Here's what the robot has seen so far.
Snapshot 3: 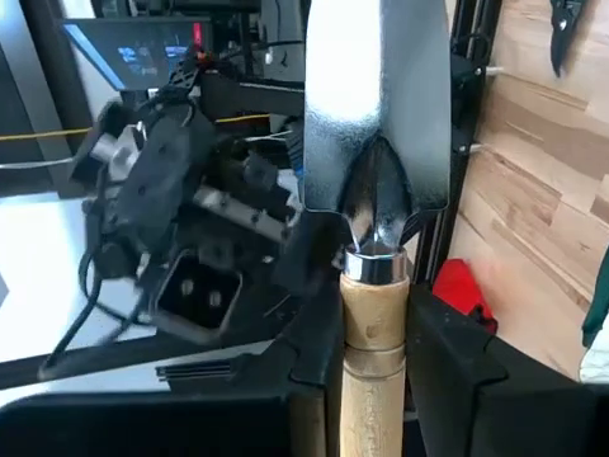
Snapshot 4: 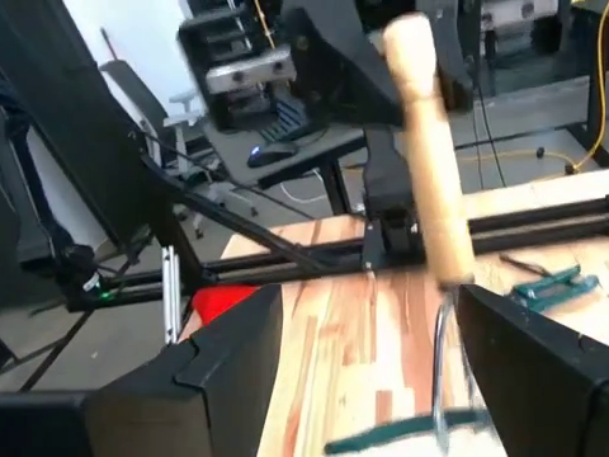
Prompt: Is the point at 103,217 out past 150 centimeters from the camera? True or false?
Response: true

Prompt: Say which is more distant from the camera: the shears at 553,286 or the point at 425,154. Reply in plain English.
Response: Depth comparison of the shears at 553,286 and the point at 425,154: the farther is the shears at 553,286.

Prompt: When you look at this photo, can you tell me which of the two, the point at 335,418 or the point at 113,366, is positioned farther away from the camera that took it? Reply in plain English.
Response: Of the point at 335,418 and the point at 113,366, the one farther from the camera is the point at 113,366.

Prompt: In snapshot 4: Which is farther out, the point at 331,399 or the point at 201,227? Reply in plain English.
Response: Of the point at 331,399 and the point at 201,227, the camera is farther from the point at 201,227.

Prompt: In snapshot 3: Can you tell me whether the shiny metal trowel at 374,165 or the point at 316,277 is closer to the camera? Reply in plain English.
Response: Between the point at 316,277 and the shiny metal trowel at 374,165, the nearer to the camera turns out to be the shiny metal trowel at 374,165.

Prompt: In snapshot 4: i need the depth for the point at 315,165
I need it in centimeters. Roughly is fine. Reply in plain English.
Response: The range from the camera to the point at 315,165 is 104 centimeters.

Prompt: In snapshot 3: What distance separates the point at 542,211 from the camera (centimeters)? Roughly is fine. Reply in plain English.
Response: The camera sees the point at 542,211 at a depth of 47 centimeters.

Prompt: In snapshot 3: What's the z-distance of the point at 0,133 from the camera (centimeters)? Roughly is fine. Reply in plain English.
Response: The point at 0,133 appears at a camera distance of 312 centimeters.

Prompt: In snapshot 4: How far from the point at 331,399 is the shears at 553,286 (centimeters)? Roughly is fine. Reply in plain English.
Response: Going straight from the shears at 553,286 to the point at 331,399 covers 31 centimeters.

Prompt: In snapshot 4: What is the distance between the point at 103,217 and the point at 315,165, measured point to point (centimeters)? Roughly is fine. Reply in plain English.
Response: Straight-line distance, the point at 103,217 to the point at 315,165: 228 centimeters.

